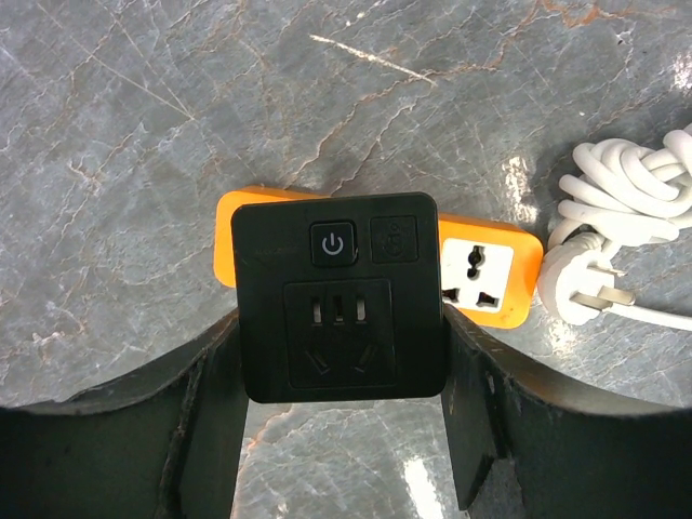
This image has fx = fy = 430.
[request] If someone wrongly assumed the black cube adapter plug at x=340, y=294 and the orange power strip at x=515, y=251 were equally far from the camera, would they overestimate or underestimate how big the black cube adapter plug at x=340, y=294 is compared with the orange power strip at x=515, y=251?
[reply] overestimate
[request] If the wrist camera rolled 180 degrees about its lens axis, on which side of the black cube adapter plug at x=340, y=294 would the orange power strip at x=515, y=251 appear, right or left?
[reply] left
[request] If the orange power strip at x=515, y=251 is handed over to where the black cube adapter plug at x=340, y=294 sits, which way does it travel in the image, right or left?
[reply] left
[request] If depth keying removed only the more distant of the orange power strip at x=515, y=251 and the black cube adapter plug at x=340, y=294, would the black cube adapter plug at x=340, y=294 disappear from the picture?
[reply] no
